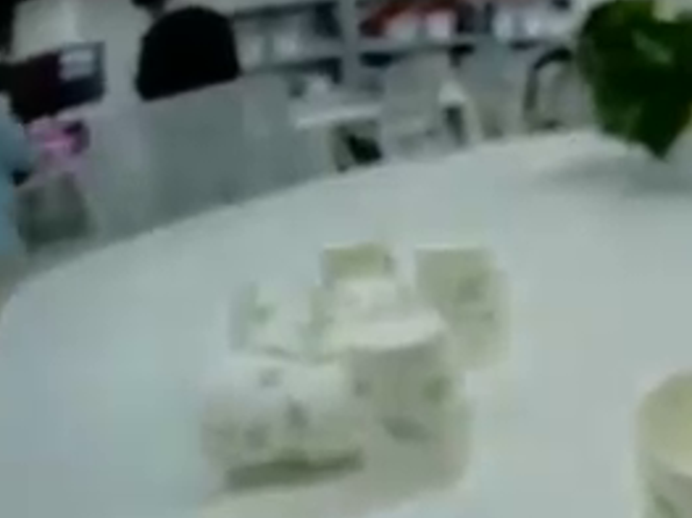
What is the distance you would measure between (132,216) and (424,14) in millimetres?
4774

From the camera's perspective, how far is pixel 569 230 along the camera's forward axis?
2.036 ft

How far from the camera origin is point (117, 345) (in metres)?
0.567

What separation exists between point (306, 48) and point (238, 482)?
5086 mm

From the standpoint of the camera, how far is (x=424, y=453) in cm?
27.3

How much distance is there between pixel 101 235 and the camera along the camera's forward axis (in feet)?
3.661

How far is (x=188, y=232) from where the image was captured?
1017mm

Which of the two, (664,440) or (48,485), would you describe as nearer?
(664,440)

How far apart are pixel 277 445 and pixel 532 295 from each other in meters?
0.278

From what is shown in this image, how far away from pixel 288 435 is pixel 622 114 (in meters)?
0.699

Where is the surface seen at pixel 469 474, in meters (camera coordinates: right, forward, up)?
(0.063, 0.278, -0.115)

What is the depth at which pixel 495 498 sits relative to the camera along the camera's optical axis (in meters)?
0.256

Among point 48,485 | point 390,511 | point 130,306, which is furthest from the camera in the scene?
point 130,306

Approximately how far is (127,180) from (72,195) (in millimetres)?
192

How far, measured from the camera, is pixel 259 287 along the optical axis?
42.2 centimetres

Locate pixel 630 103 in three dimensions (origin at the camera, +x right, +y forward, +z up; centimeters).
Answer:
(39.3, 71.7, 23.9)

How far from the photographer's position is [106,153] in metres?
1.110

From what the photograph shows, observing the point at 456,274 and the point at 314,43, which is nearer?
the point at 456,274

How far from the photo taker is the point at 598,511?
0.228 meters

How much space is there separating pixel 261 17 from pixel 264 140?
13.515ft

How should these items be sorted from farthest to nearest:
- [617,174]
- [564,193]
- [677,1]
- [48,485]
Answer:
[677,1] → [617,174] → [564,193] → [48,485]

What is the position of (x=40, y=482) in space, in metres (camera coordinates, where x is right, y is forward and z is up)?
(-0.244, 0.358, -0.150)

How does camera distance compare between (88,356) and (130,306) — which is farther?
(130,306)
